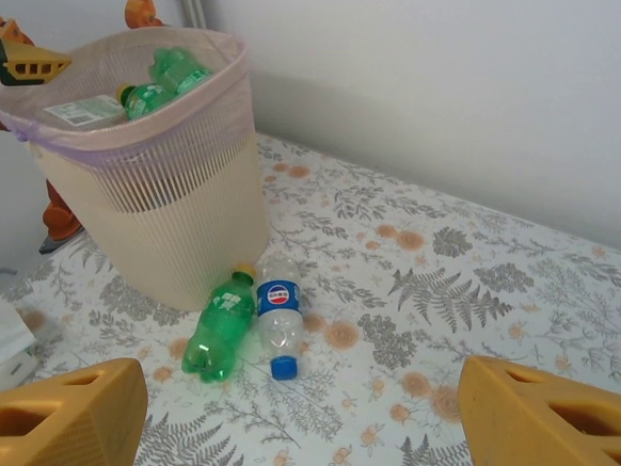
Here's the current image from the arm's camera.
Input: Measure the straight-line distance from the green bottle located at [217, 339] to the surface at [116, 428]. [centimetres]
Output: ~42.4 cm
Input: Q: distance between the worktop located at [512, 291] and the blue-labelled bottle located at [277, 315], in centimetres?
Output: ~31.3 cm
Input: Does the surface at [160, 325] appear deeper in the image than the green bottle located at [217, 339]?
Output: yes
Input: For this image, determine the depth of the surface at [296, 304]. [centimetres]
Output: ~52.0 cm
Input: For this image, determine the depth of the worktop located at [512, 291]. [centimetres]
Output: ~56.2 cm
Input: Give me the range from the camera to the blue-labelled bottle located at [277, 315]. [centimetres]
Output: ~50.4 cm
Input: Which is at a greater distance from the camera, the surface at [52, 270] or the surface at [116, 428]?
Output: the surface at [52, 270]
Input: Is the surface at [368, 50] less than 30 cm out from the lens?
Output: no
